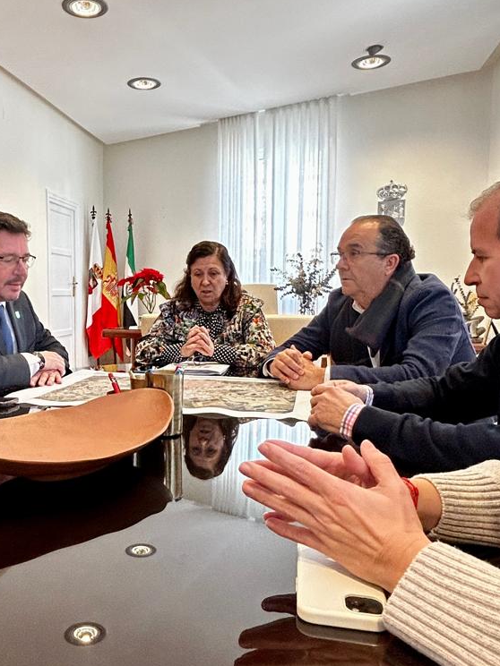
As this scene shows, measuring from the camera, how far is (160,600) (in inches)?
18.8

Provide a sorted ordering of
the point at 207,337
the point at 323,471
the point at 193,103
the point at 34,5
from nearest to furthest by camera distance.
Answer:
the point at 323,471 → the point at 207,337 → the point at 34,5 → the point at 193,103

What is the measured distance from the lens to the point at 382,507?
1.84 feet

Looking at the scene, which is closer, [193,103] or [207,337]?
[207,337]

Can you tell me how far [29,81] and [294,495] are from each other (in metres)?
4.98

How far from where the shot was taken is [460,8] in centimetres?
411

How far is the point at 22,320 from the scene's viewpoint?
2.45 m

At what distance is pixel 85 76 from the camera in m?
4.68

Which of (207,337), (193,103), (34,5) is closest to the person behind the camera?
(207,337)

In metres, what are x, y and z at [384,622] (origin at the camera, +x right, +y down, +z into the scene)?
(0.10, 0.22, 0.46)

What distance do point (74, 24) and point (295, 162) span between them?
8.45ft

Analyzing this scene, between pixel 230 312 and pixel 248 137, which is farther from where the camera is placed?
pixel 248 137

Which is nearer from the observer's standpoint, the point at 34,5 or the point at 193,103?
the point at 34,5

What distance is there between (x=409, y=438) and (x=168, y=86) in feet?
15.1

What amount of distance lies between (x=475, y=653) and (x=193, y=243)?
628cm

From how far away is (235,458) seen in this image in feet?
3.14

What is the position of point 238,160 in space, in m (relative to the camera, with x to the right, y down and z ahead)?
(-0.16, -1.71, 6.03)

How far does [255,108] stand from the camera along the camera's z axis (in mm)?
5833

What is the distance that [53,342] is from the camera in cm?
269

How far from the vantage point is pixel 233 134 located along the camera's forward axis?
603cm

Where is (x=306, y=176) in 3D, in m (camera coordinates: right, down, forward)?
(0.48, -1.47, 5.82)

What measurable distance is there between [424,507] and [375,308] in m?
1.76

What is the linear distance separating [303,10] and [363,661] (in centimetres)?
412
